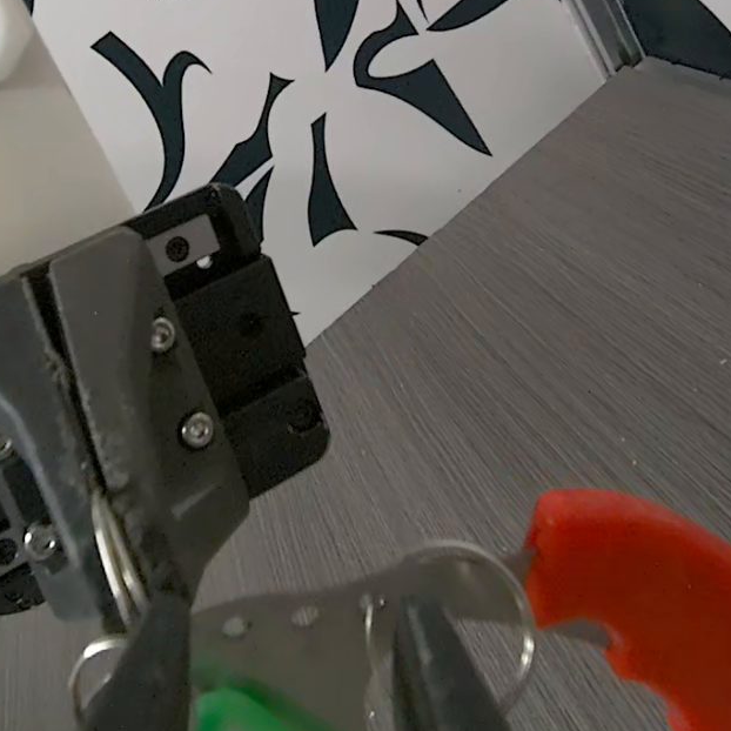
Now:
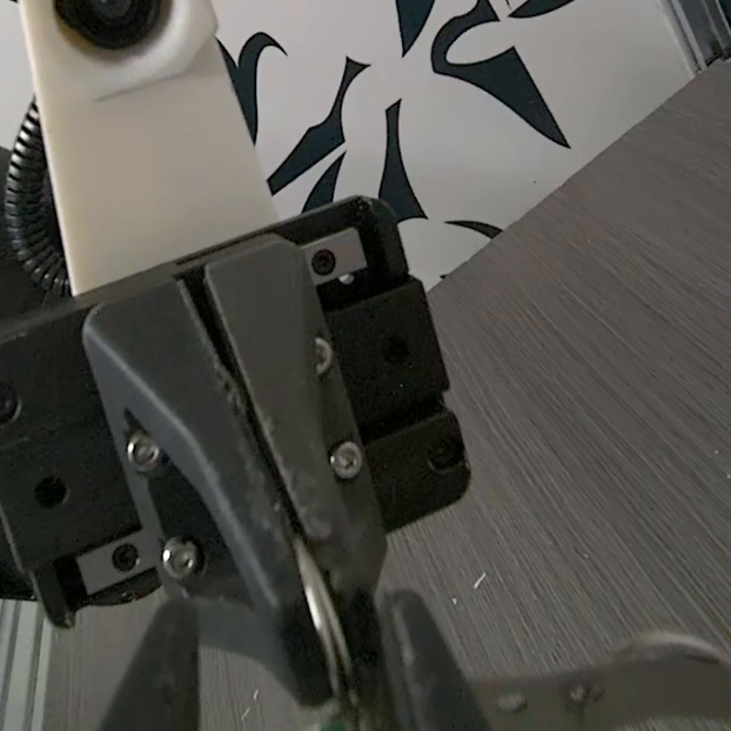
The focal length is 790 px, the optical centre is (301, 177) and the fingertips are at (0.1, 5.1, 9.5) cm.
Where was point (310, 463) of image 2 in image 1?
[120, 425]
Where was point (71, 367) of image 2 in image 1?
out of view
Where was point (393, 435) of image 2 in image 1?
[250, 405]
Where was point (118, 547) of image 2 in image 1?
out of view
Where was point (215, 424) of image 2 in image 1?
[39, 402]
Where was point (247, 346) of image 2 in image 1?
[77, 328]
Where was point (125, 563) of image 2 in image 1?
[4, 558]
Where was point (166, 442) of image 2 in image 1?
[3, 426]
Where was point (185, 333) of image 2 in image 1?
[22, 323]
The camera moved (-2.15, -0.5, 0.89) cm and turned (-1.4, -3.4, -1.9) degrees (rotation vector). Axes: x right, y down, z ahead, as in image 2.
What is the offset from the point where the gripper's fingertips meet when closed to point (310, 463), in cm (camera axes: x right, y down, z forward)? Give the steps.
Same point in image 1: (120, 425)
Lens distortion: small
With the camera's turn undone = (120, 425) rotated by (1.4, 3.4, 1.9) degrees = (162, 396)
Shift in x = 162 − 310 = -148 px
Pixels from centre = 162 − 301 = -139 px
Depth = (focal length × move right − pixels from centre × move ahead) ÷ shift = (790 × (-2.15) − (-139) × 0.89) ÷ (-148) = (-1698.5 − (-123.71)) ÷ (-148) = -1574.79 ÷ (-148) = 10.6 cm
Right of the camera ≈ 0.1 cm
Down from the camera ≈ 3.6 cm
Offset = (right, down, depth) − fingertips = (0.1, 3.6, 10.6) − (0.1, 5.1, 9.5) = (0.0, -1.5, 1.1) cm
Between the fingers? no
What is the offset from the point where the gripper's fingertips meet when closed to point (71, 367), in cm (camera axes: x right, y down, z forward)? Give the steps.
Same point in image 1: out of view, so can't triangulate
Depth ≈ 15.3 cm
Right of the camera ≈ -4.5 cm
Down from the camera ≈ 3.4 cm
Offset = (right, down, depth) − fingertips = (-4.5, 3.4, 15.3) − (0.1, 5.1, 9.5) = (-4.6, -1.7, 5.8) cm
Between the fingers? no
